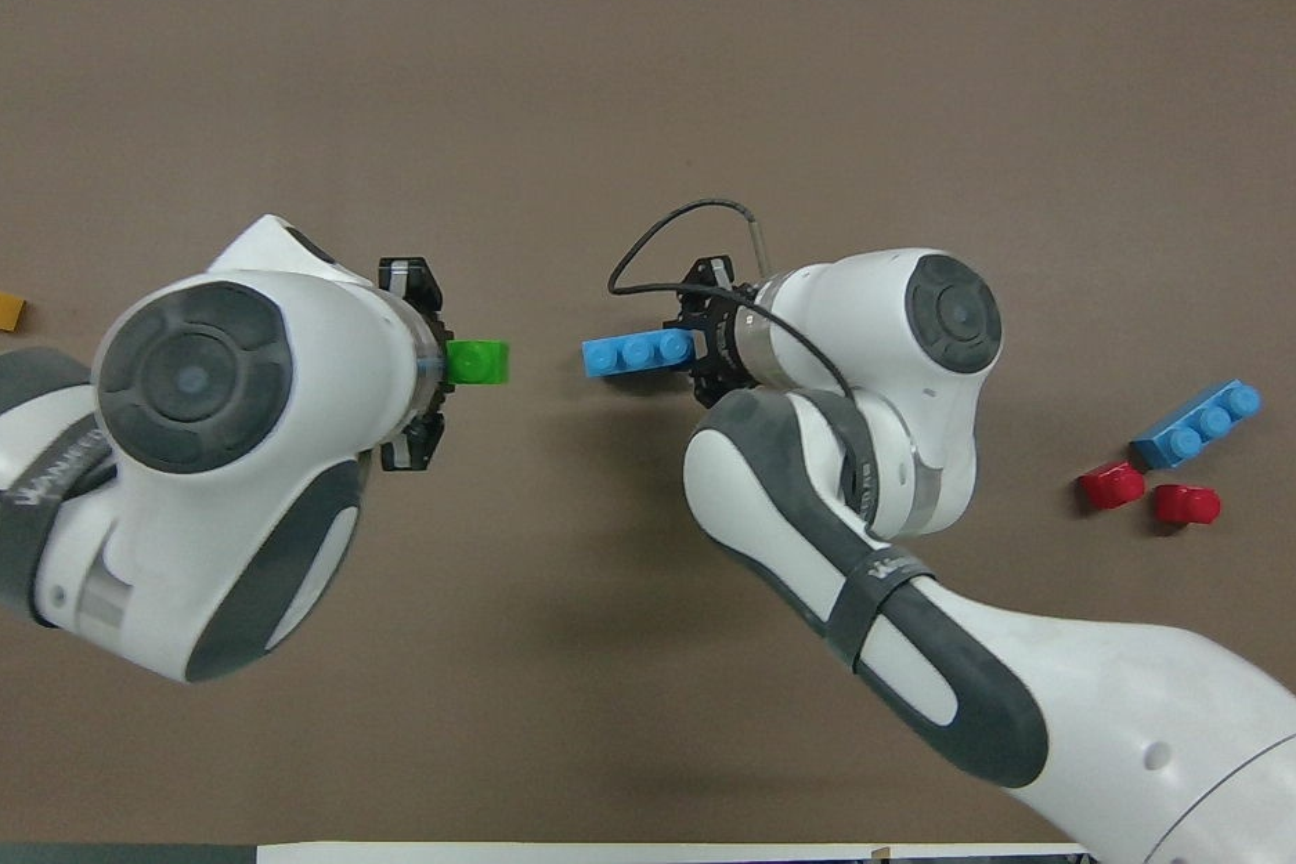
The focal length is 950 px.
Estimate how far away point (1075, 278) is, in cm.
87.3
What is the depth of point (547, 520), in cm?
84.4
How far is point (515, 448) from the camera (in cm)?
84.9
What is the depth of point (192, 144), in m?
0.881
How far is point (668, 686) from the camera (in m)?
0.825
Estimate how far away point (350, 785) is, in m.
0.814
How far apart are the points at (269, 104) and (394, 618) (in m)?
0.487
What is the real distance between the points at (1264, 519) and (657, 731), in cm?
56.9
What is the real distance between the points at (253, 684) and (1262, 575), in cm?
88.9
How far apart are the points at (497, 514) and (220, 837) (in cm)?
35.4
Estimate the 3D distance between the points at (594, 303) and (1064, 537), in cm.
47.1
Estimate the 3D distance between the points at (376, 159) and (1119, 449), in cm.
72.6
